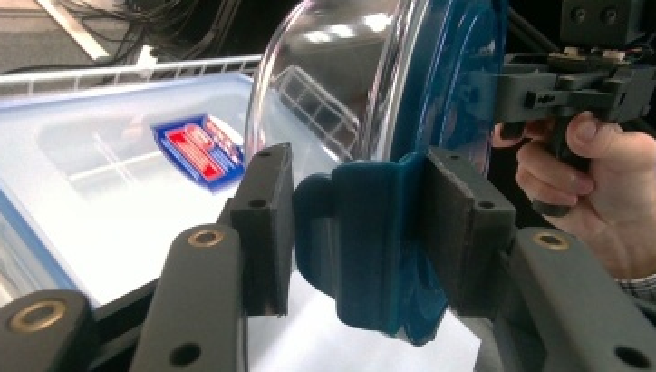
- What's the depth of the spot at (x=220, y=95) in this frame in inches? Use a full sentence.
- The distance from the camera to the spot at (x=220, y=95) is 10.3 in.
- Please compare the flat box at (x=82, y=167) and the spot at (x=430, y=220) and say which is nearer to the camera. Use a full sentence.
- The nearer to the camera, of the flat box at (x=82, y=167) and the spot at (x=430, y=220), is the spot at (x=430, y=220).
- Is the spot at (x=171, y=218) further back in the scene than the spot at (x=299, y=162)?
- Yes.
